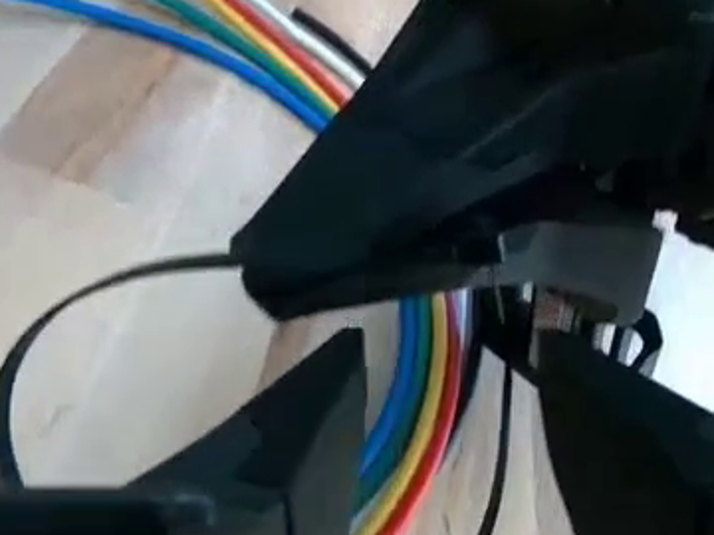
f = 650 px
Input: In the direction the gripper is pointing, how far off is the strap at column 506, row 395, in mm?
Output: 82
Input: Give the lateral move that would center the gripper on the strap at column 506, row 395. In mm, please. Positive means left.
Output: -24
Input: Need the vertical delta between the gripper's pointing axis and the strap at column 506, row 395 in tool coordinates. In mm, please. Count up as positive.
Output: -61
